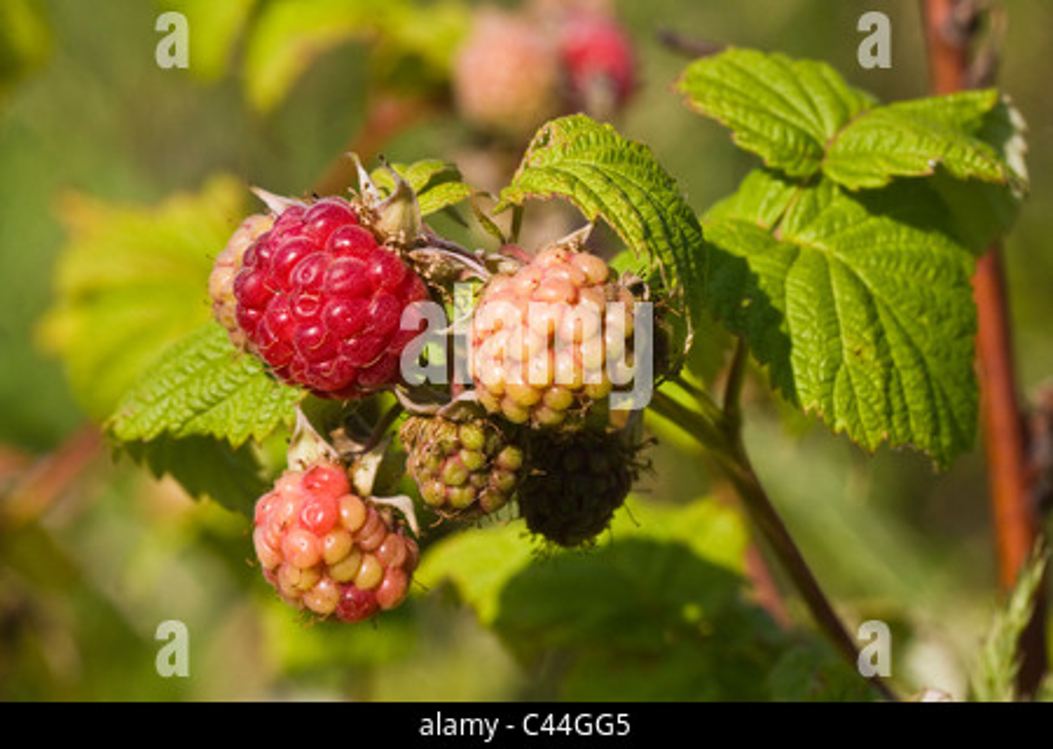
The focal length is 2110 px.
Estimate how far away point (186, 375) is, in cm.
20.6
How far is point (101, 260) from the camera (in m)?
0.340
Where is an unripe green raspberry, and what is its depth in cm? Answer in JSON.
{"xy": [462, 464], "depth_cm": 17.8}
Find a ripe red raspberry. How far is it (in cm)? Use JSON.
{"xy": [326, 300], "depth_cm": 17.8}
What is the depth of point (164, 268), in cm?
33.7
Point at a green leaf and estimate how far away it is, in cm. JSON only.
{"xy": [623, 602], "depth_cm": 25.5}
